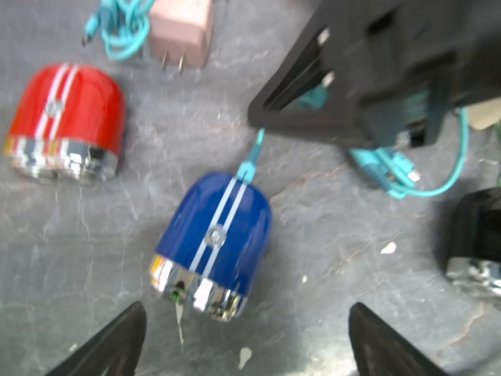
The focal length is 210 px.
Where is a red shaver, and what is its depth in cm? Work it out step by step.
Pixel: (69, 113)
Endpoints: (57, 178), (78, 63)
Size in pixels = sqrt((78 - 57)^2 + (178 - 63)^2) = 117 px
Physical size: about 6.9 cm
Depth = focal length * physical size / size in pixels = 210 * 6.9 / 117 = 12.4 cm
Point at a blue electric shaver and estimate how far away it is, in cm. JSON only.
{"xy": [216, 234], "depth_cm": 10.3}
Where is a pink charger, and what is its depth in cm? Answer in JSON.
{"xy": [180, 29], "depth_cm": 14.8}
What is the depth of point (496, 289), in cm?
12.0
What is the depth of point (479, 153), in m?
0.17
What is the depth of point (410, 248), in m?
0.15
